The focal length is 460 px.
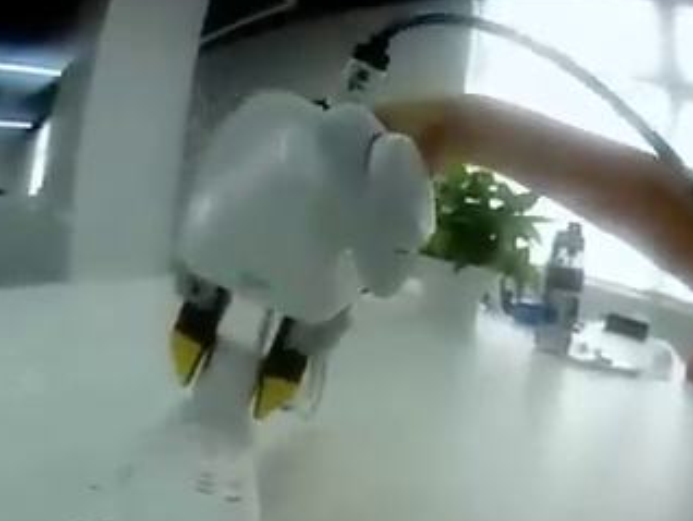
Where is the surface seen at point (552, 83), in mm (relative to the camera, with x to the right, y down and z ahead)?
(996, -917, 2006)

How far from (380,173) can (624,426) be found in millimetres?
449

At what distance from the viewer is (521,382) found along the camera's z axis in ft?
1.690

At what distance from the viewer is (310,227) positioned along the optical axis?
0.152 m

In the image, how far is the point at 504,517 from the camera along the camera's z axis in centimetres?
23.2

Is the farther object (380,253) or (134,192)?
(134,192)

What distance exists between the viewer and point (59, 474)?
0.198 m

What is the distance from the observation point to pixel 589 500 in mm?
260

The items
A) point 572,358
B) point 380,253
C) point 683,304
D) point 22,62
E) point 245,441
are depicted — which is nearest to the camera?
point 380,253

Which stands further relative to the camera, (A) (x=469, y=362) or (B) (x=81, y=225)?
(B) (x=81, y=225)

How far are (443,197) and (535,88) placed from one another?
156.9 centimetres

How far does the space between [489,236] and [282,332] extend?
669 millimetres

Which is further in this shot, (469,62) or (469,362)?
(469,62)

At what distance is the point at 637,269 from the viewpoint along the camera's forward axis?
1.706 m

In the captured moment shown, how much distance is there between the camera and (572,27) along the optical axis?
188.5cm

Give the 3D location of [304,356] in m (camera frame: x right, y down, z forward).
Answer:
(-0.025, 0.056, 0.265)

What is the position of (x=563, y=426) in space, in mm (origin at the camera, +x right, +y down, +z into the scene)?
(214, 150, 393)

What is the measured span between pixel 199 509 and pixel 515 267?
79.0cm

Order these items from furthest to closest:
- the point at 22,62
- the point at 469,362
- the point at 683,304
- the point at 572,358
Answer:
the point at 22,62 > the point at 683,304 > the point at 572,358 > the point at 469,362

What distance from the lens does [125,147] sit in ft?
7.762

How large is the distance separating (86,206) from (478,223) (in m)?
2.180

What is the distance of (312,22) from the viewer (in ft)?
9.187

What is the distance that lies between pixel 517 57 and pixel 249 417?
2.352 meters
